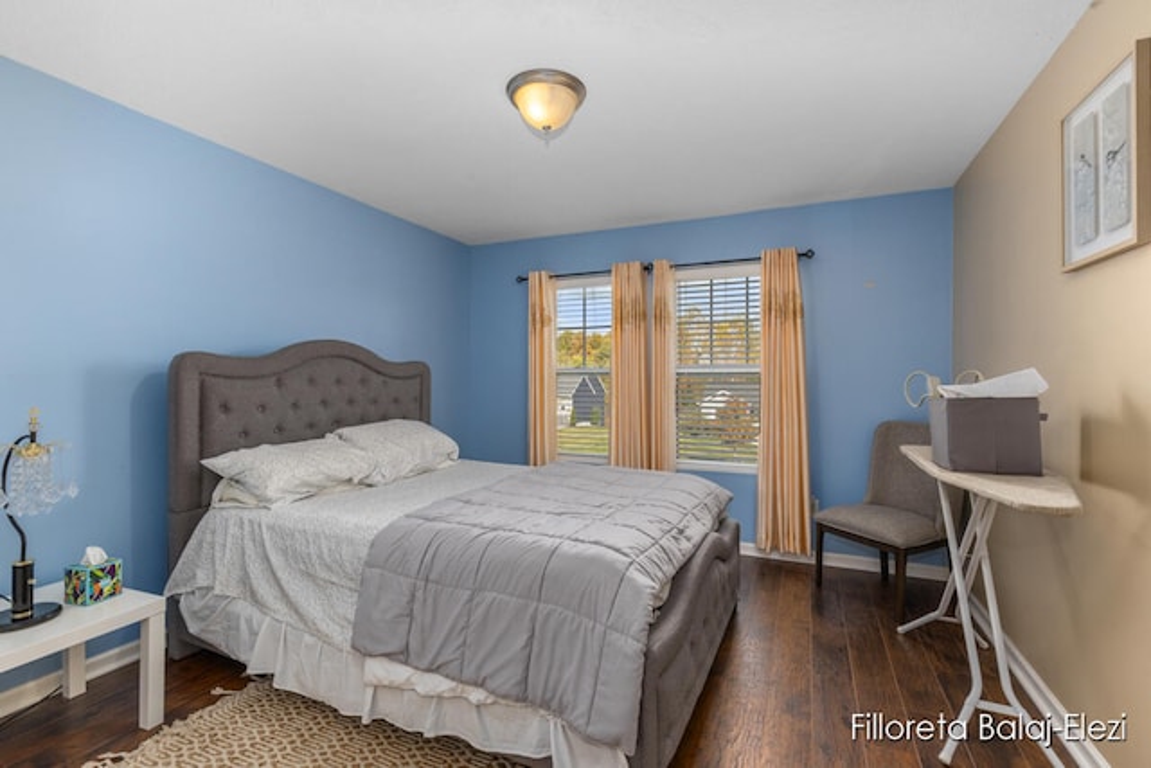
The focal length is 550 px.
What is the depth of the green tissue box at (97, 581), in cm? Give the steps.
Endpoints: (64, 588), (122, 576)
Actual size ≈ 21.6 cm
Size in pixels = √((122 - 64)² + (588 - 576)²) = 59 px
Depth = focal length × actual size / size in pixels = 550 × 21.6 / 59 = 201.4 cm
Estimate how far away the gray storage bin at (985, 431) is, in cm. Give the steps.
Endpoints: (930, 435), (1041, 435)
Actual size ≈ 37.2 cm
Size in pixels = 1041 - 930 = 111 px
Depth = focal length × actual size / size in pixels = 550 × 37.2 / 111 = 184.3 cm
